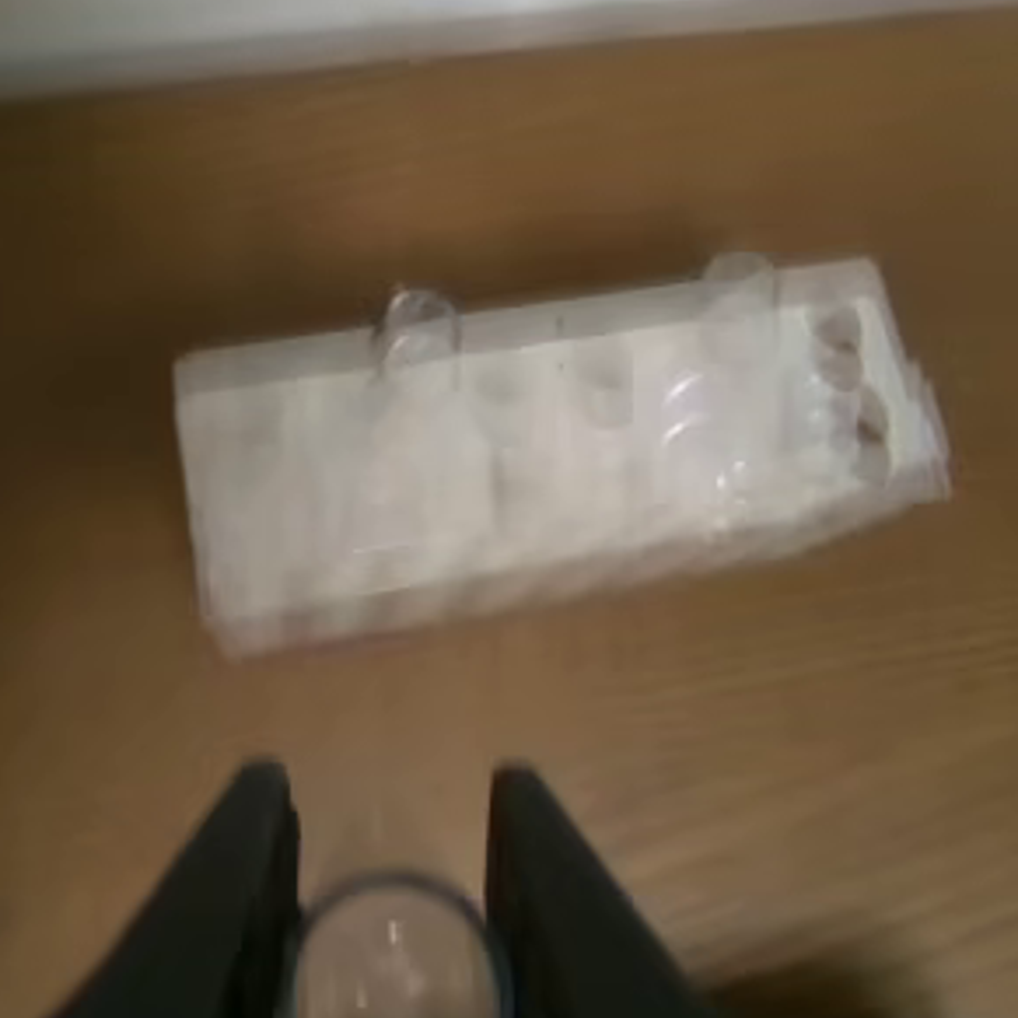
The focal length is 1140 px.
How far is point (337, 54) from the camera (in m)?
0.394
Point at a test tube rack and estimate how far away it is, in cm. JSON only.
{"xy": [550, 442], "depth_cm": 27.5}
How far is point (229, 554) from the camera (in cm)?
26.5
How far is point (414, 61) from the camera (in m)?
0.396
